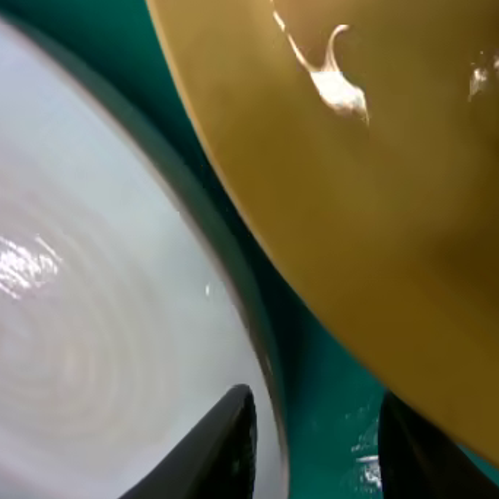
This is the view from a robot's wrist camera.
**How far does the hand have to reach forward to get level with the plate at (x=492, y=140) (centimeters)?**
About 0.8 cm, forward only.

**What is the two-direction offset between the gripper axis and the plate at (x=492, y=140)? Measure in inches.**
Move 1.2 in right and 2.1 in up.

